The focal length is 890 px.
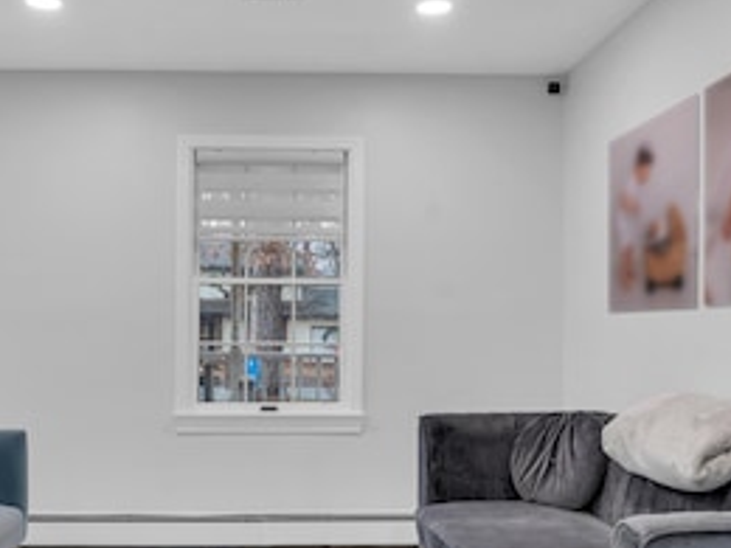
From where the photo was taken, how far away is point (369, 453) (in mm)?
4941

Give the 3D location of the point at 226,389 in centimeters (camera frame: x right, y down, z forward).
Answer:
(-81, 67, 502)

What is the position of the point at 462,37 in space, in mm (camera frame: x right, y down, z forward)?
(458, -1145, 4509)

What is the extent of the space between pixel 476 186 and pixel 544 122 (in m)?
0.54

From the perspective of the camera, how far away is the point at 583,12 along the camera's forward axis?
13.9ft

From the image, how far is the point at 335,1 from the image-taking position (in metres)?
4.01

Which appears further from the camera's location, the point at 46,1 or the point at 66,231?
the point at 66,231

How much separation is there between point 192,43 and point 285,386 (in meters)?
1.93

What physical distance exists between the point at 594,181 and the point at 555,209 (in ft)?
1.65

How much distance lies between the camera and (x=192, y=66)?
4879 millimetres

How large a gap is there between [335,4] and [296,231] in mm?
1439

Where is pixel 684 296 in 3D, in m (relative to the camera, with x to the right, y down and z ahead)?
(1.25, 0.10, 3.64)

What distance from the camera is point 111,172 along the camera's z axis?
16.0 feet

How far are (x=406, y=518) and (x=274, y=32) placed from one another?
266 centimetres

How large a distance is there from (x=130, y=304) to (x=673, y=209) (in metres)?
2.80

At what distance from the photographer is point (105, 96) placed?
4.91 meters

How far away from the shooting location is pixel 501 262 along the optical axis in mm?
5114

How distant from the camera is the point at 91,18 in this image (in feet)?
13.6

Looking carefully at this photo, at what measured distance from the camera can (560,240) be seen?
516 cm

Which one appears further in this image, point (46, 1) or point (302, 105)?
point (302, 105)
